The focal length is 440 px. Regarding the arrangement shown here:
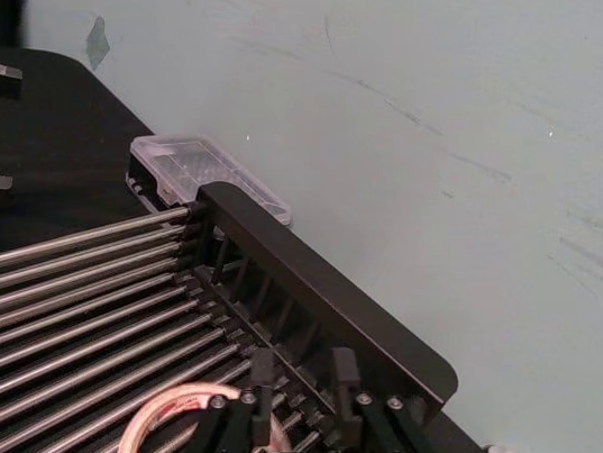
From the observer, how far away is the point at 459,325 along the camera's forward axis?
0.332 meters

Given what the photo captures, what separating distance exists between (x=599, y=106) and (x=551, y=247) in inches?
3.39

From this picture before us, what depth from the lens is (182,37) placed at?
493mm

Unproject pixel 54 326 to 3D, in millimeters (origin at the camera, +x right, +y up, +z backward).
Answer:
(-162, -65, -282)

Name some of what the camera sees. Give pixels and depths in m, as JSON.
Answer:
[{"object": "crate", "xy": [319, 302], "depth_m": 0.276}]

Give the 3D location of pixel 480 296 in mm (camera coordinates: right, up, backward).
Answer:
(127, -50, -316)

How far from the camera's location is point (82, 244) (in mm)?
262

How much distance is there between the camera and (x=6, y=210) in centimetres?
36.3

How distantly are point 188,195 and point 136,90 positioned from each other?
27.6 centimetres

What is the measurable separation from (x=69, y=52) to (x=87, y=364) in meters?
0.626

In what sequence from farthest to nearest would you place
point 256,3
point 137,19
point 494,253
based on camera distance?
point 137,19 > point 256,3 > point 494,253

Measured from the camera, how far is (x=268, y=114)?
1.392 feet

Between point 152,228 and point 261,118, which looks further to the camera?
point 261,118

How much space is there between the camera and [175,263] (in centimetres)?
34.4

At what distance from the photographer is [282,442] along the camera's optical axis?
260mm

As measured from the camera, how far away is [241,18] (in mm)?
424

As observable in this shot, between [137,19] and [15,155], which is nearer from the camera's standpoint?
[15,155]

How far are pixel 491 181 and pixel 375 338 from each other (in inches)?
5.19
